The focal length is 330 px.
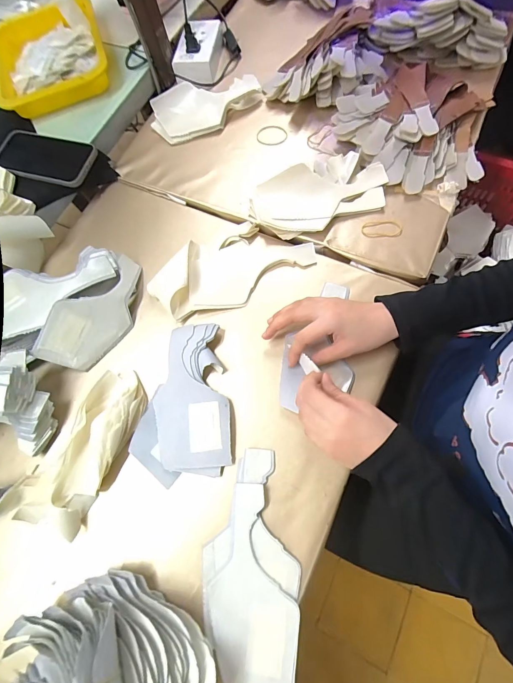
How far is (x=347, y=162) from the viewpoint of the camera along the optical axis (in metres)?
0.47

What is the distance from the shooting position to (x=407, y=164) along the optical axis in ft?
1.50

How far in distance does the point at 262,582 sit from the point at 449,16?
0.78 metres

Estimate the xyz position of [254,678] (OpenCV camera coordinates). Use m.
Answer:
(-0.002, 0.325, 0.330)

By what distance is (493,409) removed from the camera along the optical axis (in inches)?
11.67

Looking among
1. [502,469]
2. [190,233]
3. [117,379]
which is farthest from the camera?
[190,233]

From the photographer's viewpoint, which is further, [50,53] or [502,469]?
[50,53]

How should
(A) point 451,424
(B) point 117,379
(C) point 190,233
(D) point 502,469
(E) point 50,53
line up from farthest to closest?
(E) point 50,53 > (C) point 190,233 > (B) point 117,379 > (A) point 451,424 > (D) point 502,469

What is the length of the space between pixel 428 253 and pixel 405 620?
97.2 cm

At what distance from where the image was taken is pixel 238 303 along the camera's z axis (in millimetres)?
450

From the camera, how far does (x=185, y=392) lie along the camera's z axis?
40.7 centimetres

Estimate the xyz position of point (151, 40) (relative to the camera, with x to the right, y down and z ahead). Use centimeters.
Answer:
(-17.6, -50.8, 53.7)

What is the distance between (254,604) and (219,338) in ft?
0.96

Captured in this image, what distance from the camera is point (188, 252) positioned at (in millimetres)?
464

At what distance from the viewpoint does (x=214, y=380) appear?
429 mm

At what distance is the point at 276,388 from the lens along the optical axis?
16.34 inches

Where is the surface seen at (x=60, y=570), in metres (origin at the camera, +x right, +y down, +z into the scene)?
(-0.219, 0.255, 0.378)

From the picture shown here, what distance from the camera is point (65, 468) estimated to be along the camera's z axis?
0.39m

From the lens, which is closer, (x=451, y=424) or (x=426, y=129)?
(x=451, y=424)

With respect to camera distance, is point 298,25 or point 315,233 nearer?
point 315,233

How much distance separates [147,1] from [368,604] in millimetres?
1376

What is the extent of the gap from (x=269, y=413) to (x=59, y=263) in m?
0.40

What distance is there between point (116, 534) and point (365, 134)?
0.62 meters
